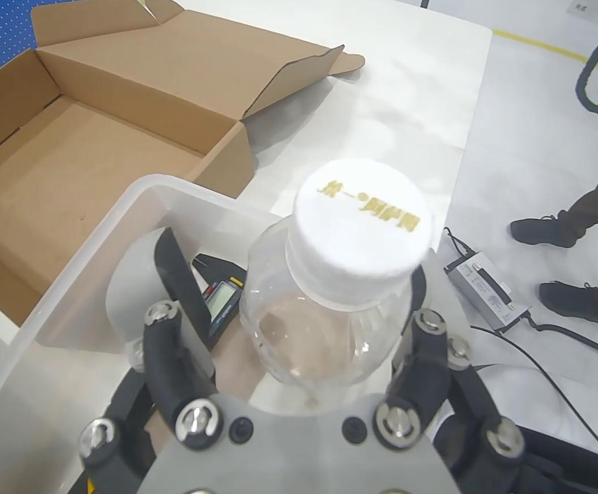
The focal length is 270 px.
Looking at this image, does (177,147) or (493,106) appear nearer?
(177,147)

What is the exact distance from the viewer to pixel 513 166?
47.77 inches

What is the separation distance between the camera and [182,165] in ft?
0.96

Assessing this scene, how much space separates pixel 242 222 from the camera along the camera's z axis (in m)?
0.17

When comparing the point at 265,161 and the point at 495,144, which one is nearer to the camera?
the point at 265,161

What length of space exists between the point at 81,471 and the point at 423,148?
1.410ft

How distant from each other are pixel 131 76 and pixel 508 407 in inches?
33.00

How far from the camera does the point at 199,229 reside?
200 millimetres

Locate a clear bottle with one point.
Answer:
(314,341)

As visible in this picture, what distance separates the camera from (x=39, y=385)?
14.2cm

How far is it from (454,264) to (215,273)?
0.98 m

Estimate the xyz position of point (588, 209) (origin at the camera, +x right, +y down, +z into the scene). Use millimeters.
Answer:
(968, -125, 838)

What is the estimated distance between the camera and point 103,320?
0.574 feet

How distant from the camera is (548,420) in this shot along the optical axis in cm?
50.7

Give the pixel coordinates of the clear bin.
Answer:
(91, 254)

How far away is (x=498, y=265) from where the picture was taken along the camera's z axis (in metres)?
1.00

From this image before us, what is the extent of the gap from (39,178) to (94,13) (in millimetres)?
253

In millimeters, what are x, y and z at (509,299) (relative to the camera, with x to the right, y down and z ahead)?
(702, 176, 884)

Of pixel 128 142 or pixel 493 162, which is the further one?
pixel 493 162
